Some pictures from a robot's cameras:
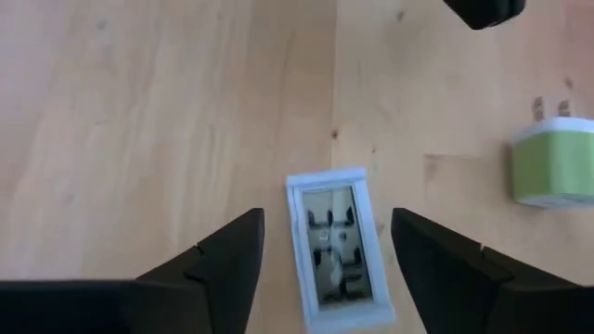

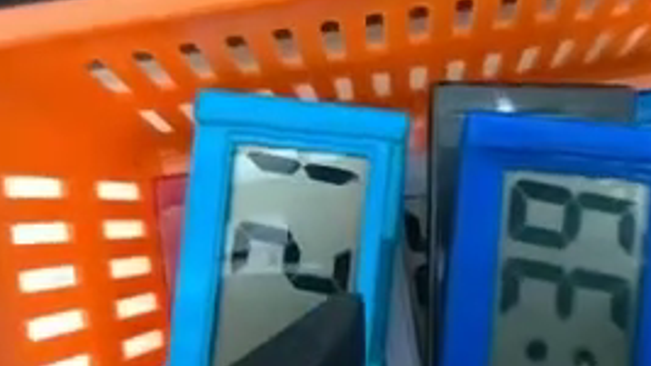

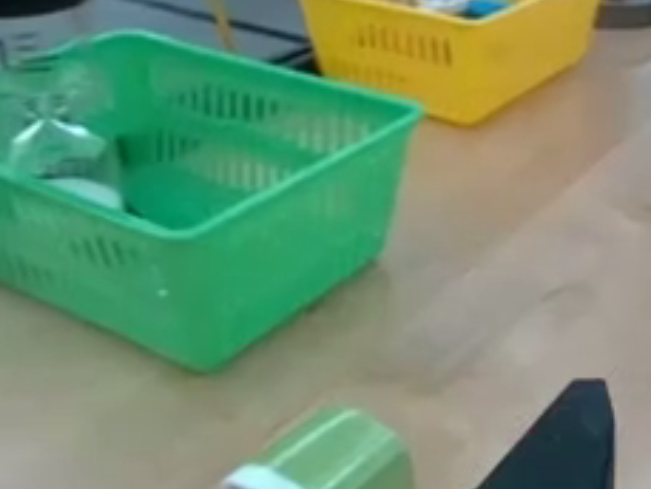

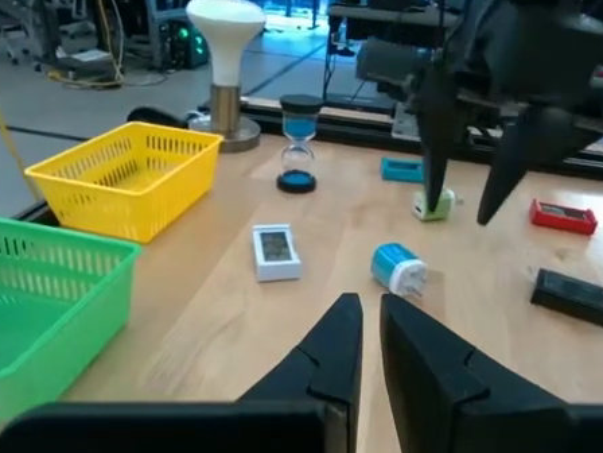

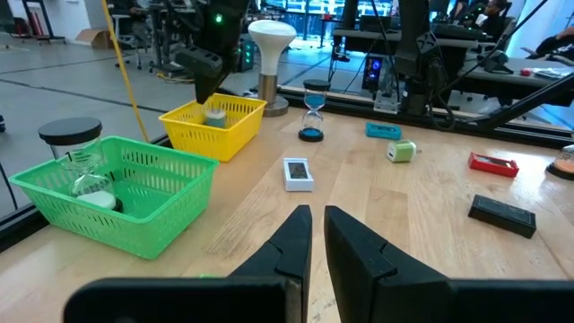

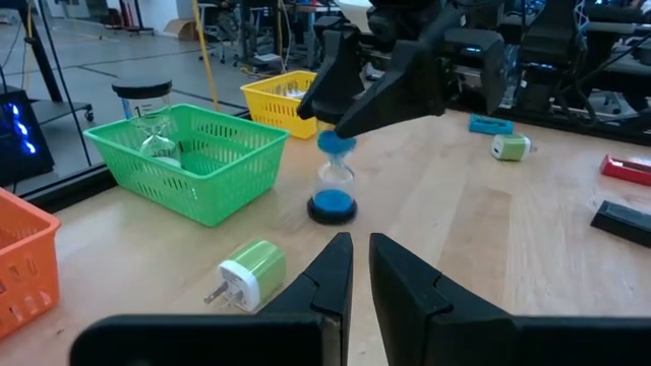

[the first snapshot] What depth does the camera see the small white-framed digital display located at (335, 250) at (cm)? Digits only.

11.5

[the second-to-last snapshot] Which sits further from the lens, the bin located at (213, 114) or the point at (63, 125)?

bin located at (213, 114)

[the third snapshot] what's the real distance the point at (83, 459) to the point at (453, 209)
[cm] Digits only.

17.3

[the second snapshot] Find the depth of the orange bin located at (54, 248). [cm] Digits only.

13.0

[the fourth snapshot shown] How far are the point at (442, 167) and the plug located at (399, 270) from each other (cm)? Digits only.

8.8

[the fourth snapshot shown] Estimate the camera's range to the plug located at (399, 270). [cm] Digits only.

32.7

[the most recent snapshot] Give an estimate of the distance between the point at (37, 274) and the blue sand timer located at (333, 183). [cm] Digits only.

20.1

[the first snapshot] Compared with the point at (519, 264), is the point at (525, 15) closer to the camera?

Nope.

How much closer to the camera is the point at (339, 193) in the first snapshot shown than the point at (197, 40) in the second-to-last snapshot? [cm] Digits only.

28.2

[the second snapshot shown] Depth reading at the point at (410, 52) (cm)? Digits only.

13.5

